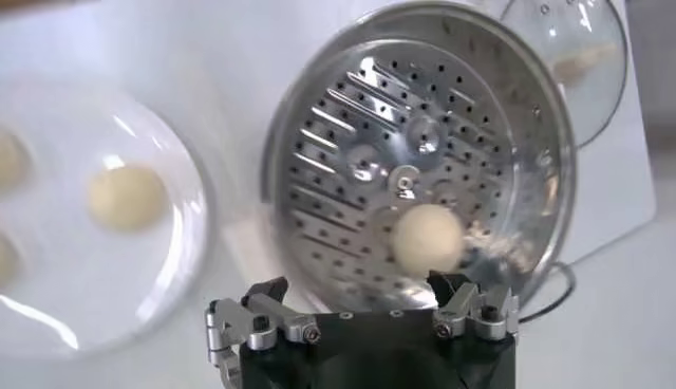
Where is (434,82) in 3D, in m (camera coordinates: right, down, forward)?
(0.099, -0.125, 0.368)

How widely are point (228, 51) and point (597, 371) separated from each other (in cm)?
74.9

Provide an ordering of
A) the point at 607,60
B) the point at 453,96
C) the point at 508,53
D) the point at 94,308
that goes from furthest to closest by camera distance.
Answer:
the point at 607,60 > the point at 94,308 > the point at 453,96 > the point at 508,53

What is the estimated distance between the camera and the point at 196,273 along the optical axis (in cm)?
45.6

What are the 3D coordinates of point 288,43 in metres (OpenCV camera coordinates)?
(-0.069, -0.210, 0.463)

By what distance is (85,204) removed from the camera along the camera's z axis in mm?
411

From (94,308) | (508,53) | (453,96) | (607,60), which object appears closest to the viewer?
(508,53)

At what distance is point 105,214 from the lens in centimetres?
41.7

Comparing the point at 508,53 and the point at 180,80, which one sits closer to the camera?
the point at 508,53

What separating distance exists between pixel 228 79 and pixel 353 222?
252 mm

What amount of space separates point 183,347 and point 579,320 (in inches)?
23.43

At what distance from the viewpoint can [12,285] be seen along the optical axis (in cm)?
39.9

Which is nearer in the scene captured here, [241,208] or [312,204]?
[312,204]

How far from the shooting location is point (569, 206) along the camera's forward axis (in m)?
0.344

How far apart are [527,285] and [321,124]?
25.9cm

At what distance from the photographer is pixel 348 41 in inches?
11.49

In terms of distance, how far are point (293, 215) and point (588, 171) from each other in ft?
1.863

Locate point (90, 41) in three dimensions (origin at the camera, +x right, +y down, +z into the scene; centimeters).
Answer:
(-28.8, -18.2, 39.5)

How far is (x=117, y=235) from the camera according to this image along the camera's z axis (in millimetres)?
424

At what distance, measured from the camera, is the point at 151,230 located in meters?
0.433

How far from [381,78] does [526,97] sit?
0.493 ft

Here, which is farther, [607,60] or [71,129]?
[607,60]

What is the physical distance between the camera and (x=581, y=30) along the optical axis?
0.575m
